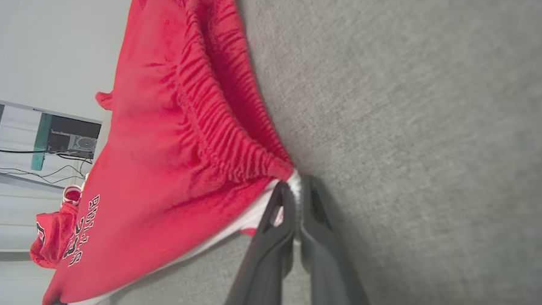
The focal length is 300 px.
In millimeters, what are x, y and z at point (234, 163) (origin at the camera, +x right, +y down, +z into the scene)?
(-14, 4, 117)

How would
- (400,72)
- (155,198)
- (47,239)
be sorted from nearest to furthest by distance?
1. (400,72)
2. (155,198)
3. (47,239)

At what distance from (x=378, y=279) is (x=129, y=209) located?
6.17 inches

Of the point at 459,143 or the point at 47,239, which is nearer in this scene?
the point at 459,143

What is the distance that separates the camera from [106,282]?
8.44 inches

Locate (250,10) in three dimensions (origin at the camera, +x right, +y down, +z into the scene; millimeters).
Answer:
(-9, -66, 140)

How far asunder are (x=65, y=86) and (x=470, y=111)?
1132mm

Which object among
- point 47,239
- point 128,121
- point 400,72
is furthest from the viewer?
point 47,239

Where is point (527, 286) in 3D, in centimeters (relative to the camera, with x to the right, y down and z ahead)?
(4.9, 2.6, 5.2)

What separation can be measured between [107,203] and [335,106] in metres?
0.202

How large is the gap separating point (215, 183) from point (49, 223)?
47.7 centimetres

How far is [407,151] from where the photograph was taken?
0.074 m

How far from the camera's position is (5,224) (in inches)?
85.00

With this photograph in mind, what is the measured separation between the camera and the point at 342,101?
0.300 feet

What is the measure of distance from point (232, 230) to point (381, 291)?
71mm

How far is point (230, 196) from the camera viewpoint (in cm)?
12.6

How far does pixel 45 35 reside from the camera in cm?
78.3

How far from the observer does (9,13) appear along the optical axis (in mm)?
720

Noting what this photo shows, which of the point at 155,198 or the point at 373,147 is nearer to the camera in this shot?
the point at 373,147

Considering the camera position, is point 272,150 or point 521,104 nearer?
point 521,104

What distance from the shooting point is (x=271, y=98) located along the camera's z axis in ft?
0.395

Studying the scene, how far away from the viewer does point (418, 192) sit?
0.231ft
